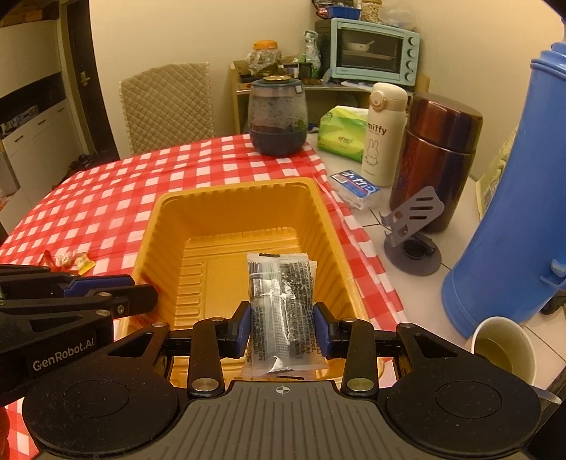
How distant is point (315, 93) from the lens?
4.130 ft

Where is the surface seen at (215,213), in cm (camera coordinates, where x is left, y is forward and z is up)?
(9.0, 35.0, 4.2)

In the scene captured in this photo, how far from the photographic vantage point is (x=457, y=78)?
0.741 metres

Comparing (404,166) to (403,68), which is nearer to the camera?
(404,166)

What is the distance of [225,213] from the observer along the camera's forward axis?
1.155ft

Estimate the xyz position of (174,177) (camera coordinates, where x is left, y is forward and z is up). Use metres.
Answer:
(0.215, 0.489, 0.135)

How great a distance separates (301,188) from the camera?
34.5 cm

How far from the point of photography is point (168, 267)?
294 mm

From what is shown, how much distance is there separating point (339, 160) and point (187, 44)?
1.102 m

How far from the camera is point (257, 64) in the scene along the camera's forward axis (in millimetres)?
972

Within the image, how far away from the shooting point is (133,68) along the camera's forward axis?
0.986 metres

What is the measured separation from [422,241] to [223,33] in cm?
131.5

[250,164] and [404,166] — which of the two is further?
[250,164]

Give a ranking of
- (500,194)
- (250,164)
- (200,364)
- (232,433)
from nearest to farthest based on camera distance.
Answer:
(232,433), (200,364), (500,194), (250,164)

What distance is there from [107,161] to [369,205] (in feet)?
9.838

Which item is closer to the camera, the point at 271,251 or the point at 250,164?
the point at 271,251

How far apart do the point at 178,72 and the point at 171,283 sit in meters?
1.070

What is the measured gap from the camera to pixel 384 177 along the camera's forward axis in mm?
441

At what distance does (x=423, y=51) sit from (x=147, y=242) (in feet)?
4.472

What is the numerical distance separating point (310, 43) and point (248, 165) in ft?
3.014

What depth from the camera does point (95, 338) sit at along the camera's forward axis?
8.2 centimetres

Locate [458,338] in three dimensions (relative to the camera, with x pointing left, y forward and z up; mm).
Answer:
(-204, 242, -108)

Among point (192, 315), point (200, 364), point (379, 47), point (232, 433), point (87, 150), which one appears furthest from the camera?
point (87, 150)
